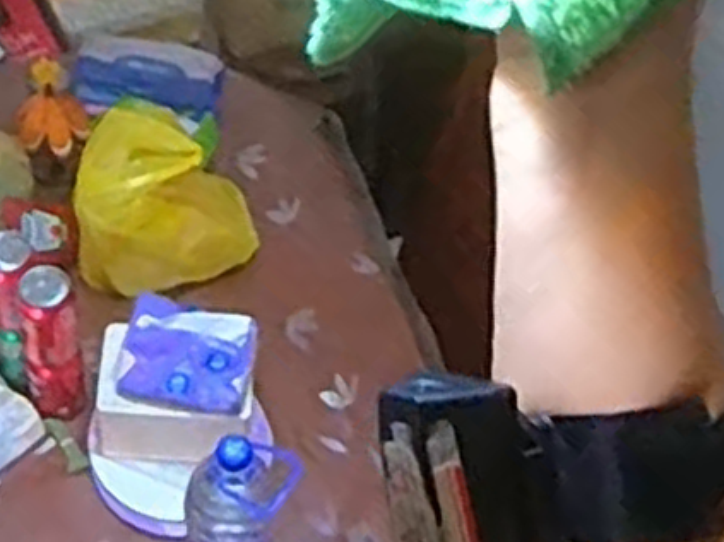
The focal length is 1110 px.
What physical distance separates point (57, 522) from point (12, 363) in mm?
192

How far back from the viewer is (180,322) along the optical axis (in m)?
1.139

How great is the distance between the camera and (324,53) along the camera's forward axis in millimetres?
397

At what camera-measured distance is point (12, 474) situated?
1.240 m

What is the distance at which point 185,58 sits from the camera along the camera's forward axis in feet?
5.507

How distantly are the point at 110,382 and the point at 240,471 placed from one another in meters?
0.265

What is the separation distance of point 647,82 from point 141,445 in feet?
3.342

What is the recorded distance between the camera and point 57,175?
1.517 metres

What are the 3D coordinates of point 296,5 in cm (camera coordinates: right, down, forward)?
(-12.4, -50.0, 208.2)

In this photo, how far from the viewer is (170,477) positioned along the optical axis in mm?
1235

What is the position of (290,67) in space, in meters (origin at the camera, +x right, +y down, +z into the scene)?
(-0.142, -0.396, 2.152)

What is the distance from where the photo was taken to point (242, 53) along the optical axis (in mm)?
2130

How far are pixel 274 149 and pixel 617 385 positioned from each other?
1335mm

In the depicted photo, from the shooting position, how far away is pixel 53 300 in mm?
1118

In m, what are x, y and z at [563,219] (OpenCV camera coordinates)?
(0.056, -0.015, 0.329)

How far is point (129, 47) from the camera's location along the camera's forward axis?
166.4cm

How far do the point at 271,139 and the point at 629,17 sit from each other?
1345 mm
